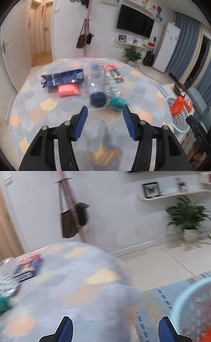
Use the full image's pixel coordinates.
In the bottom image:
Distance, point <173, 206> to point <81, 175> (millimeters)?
1086mm

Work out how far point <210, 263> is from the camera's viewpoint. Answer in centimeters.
140.6cm

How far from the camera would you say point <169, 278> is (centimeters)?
139.1cm

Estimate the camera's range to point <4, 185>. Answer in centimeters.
154.4cm

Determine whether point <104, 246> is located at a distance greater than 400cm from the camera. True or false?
false

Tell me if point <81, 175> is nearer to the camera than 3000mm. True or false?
true

